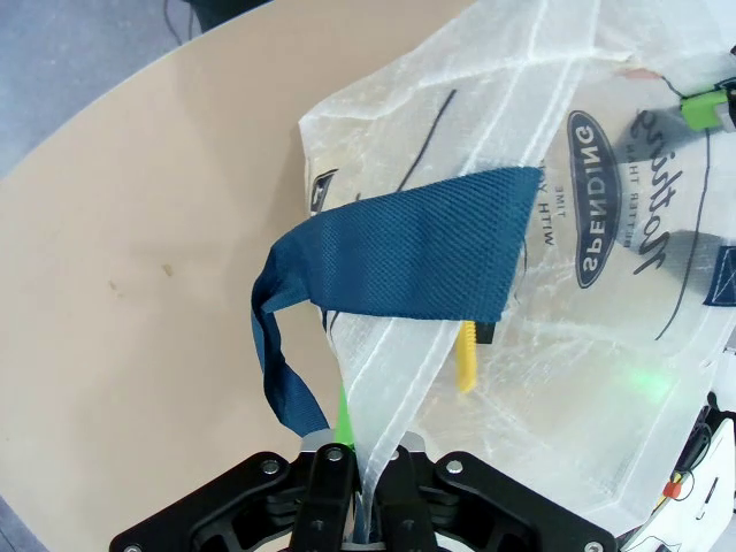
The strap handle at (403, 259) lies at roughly 102 millimeters from the camera.
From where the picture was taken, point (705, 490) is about 652 millimeters away.
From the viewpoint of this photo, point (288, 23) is 363 millimeters away.
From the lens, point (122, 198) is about 337 millimeters away.
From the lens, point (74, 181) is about 319 millimeters away.
